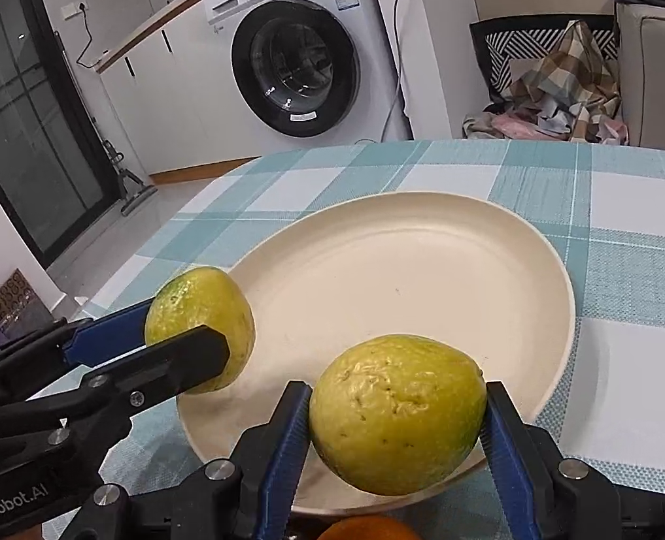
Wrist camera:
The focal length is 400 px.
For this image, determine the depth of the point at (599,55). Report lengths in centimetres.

100.5cm.

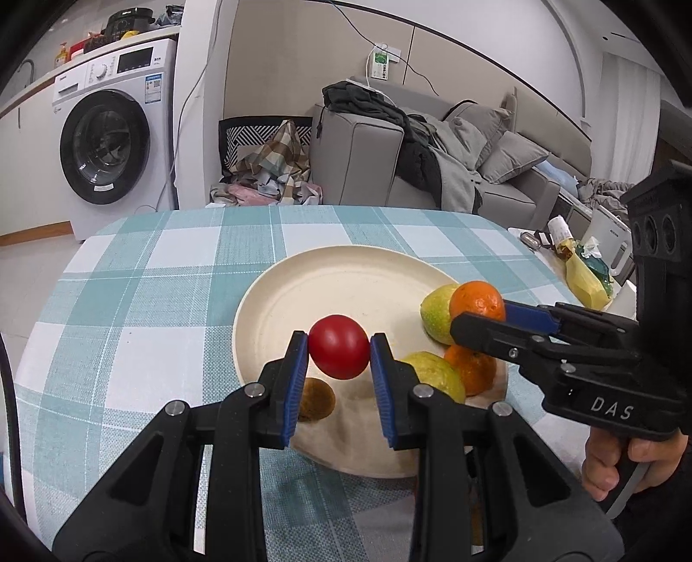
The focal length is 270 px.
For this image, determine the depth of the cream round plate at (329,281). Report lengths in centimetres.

23.1cm.

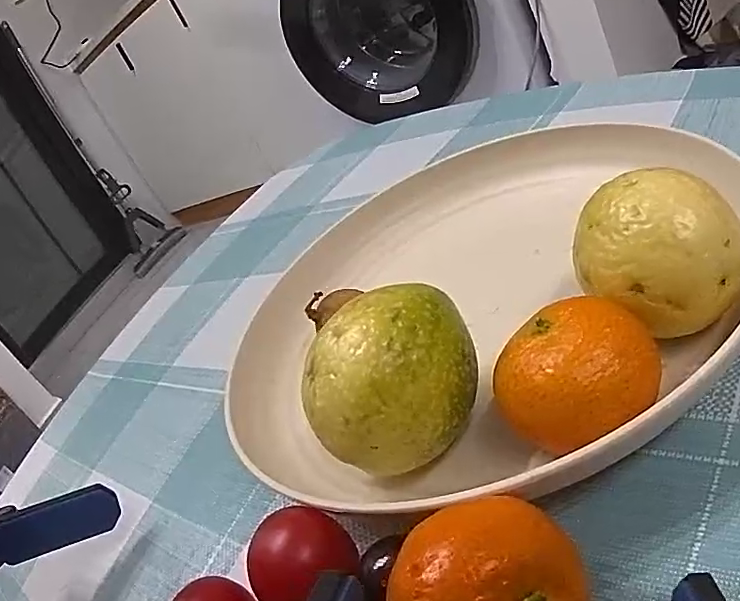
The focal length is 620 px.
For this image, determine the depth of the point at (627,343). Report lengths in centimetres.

13.0cm.

